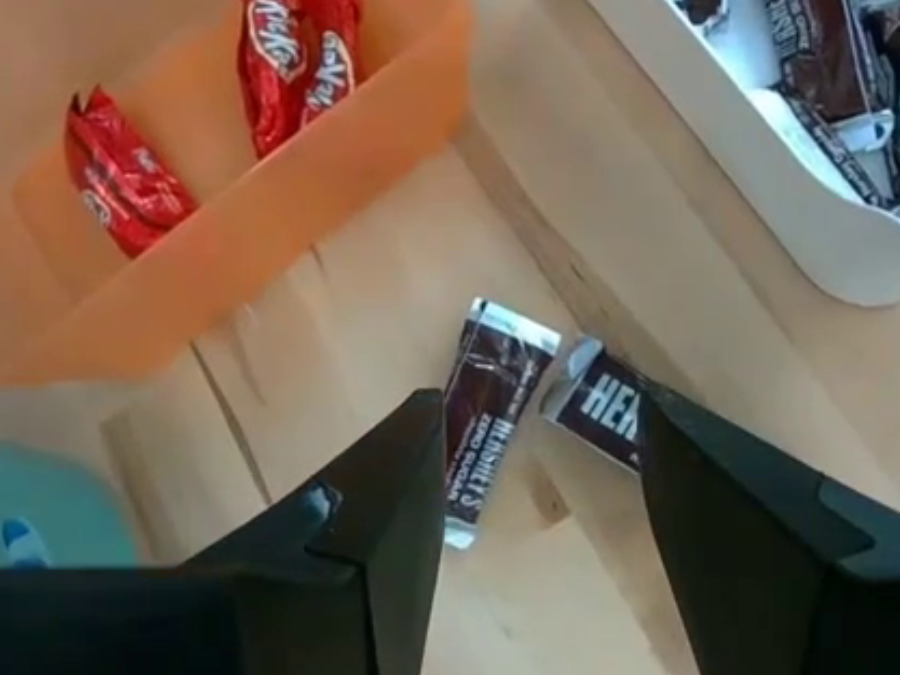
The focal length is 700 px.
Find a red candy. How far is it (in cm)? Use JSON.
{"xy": [273, 52], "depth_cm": 24.2}
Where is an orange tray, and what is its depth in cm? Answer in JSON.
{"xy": [87, 5], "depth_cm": 24.6}
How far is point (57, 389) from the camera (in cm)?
25.5
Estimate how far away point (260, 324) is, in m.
0.250
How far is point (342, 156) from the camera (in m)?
0.212
